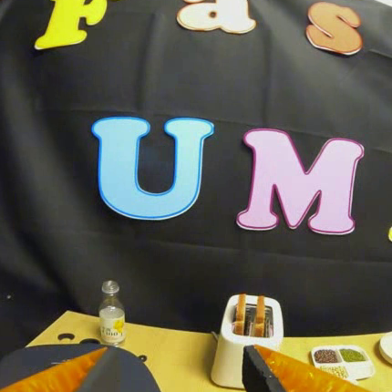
The spot at pixel <60, 51> further away than the spot at pixel <303, 377>? Return a boolean.
Answer:
True
At what distance from the camera does the spot at pixel <184, 246> appear in inches?
Answer:
29.9 inches
Find the distance between the spot at pixel <232, 369> and the camera. Report lengths in inches.
Answer:
18.4 inches
How far away does the spot at pixel <318, 183> sit from the point where this was shot in inches?
Answer:
28.9 inches
What distance separates the spot at pixel <352, 113> from the camera in inches?
Answer:
27.7 inches
So how far away from us is the spot at pixel <22, 148> in this picture in inches?
Answer:
28.9 inches
